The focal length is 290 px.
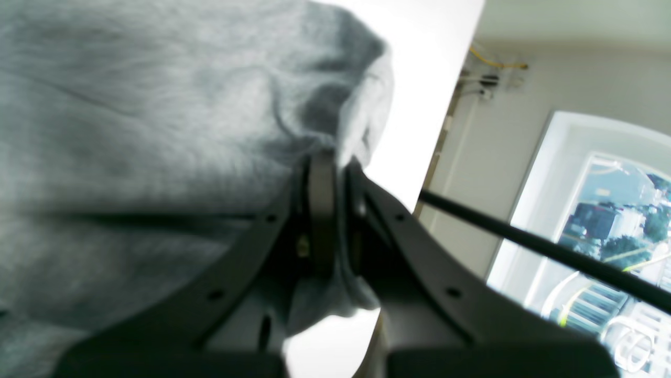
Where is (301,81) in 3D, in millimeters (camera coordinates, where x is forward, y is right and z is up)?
(142, -19, 54)

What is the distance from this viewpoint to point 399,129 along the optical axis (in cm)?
22.6

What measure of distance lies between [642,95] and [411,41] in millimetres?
1540

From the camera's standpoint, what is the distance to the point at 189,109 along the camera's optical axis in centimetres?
12.4

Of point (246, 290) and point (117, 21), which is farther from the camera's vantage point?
point (117, 21)

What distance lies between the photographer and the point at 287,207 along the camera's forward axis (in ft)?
0.292

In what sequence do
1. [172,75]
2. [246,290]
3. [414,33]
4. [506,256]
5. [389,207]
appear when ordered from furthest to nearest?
[506,256]
[414,33]
[172,75]
[389,207]
[246,290]

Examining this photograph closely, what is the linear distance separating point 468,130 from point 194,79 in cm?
159.7

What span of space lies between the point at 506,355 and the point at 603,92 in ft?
5.506

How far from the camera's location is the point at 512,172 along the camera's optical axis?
1.399 metres

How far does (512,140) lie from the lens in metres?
1.400

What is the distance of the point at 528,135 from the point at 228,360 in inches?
64.49

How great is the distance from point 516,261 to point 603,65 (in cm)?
92.6

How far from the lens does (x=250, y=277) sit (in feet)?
0.205

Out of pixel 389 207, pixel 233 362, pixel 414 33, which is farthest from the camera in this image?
pixel 414 33

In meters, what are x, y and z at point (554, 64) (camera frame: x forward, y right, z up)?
(1.299, 0.984, 0.568)

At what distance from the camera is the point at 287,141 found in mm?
140

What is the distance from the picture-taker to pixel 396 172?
240mm

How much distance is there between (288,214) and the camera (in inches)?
3.38

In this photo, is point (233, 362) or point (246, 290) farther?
point (246, 290)

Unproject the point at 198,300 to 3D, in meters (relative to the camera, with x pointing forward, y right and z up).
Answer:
(0.056, -0.028, -0.022)

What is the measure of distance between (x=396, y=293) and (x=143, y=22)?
0.145 m
